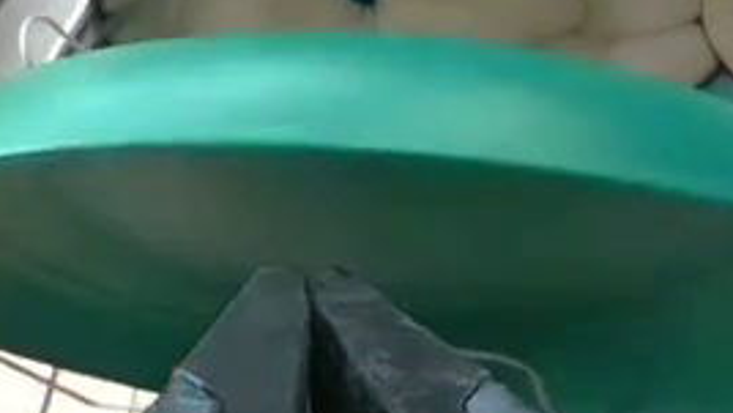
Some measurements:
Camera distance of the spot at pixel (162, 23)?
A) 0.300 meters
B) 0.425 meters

A)

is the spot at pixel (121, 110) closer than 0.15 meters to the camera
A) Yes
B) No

A)

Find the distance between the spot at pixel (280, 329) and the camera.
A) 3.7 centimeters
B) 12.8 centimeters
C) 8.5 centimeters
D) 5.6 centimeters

C)

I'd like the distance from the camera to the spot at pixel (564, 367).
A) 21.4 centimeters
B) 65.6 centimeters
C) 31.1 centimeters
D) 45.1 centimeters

A)

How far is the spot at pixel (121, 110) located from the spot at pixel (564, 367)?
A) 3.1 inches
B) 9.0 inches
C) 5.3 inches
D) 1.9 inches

C)

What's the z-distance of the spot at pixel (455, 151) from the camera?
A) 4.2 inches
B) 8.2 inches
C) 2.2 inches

A)

